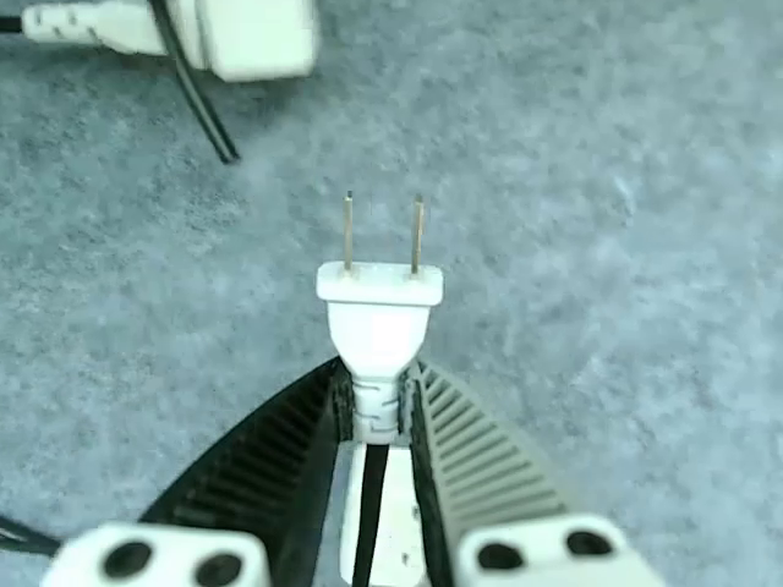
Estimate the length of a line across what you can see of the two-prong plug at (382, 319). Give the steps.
True size ≈ 2.0 cm
Endpoints: (328, 319), (427, 319)
Size in pixels = 427 - 328 = 99 px
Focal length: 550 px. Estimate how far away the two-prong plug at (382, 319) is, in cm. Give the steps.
Depth = focal length · true size / size in pixels = 550 · 2.0 / 99 = 11.1 cm
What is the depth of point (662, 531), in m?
0.194
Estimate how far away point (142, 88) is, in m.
0.144
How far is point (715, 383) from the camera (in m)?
0.171
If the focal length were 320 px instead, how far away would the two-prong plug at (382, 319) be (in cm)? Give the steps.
Depth = focal length · true size / size in pixels = 320 · 2.0 / 99 = 6.5 cm
